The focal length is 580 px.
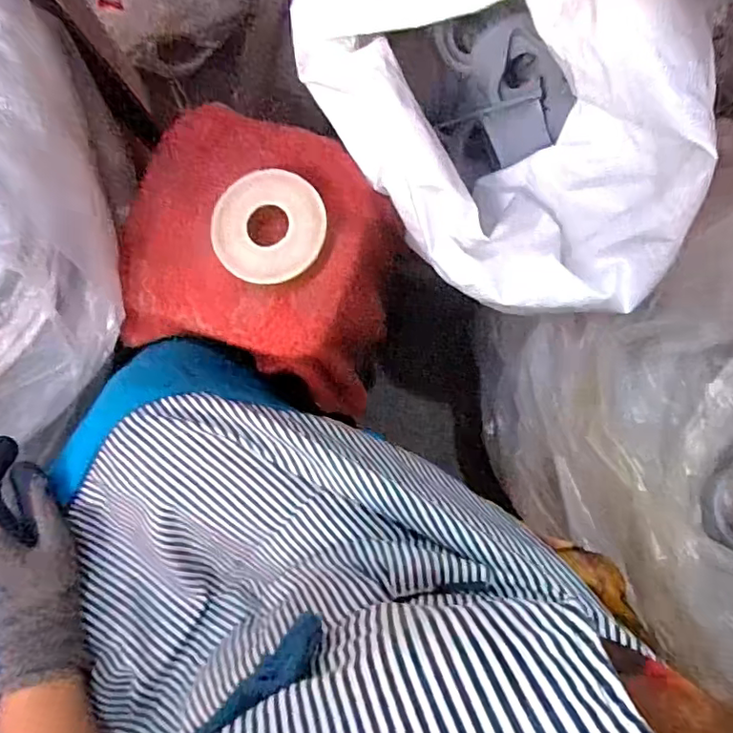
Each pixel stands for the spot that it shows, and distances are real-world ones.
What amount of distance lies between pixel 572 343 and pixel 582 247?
10.1cm

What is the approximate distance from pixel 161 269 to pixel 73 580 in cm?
27.2

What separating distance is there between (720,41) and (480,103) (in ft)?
1.537

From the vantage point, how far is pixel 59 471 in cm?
44.5

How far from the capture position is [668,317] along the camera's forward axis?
57.2 cm

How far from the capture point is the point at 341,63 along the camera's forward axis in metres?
0.468

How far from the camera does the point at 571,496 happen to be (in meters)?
0.555

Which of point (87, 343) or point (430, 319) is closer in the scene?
point (87, 343)

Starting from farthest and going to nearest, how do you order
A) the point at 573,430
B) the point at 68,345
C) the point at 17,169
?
1. the point at 573,430
2. the point at 68,345
3. the point at 17,169

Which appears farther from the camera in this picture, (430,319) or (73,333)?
(430,319)

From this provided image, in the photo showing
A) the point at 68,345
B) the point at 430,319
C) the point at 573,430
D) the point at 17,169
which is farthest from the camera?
the point at 430,319

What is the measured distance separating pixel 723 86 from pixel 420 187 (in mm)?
702

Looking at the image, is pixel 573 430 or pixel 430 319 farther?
pixel 430 319

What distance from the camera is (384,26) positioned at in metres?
0.467

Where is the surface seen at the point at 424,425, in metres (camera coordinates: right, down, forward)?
(0.088, 0.090, 0.879)

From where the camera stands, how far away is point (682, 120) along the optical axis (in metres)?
0.418

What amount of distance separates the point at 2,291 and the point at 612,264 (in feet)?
1.817

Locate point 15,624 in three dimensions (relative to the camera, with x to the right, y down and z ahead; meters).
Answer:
(-0.242, 0.178, 0.397)

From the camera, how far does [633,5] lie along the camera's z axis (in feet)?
1.366

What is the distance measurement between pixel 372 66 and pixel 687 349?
41.0 cm

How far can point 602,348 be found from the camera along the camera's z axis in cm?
56.5

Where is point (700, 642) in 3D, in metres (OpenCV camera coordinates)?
(0.267, 0.221, 0.461)

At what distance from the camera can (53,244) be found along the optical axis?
1.570 feet
